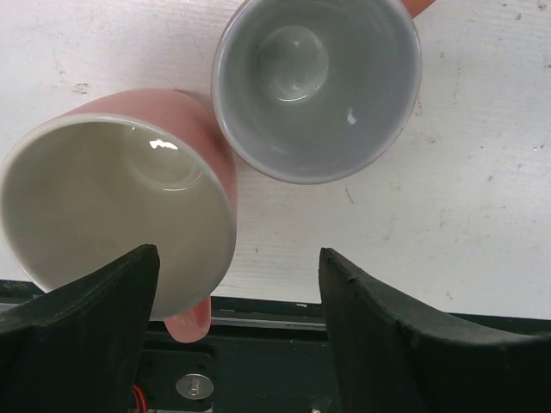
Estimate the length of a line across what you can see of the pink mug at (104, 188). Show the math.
Actual span: about 7.6 cm
Endpoints: (10, 153), (235, 237)
Apparent span = sqrt((235 - 10)^2 + (237 - 153)^2) = 240 px
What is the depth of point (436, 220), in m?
0.242
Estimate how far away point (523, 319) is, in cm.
28.0
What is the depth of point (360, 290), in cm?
9.6
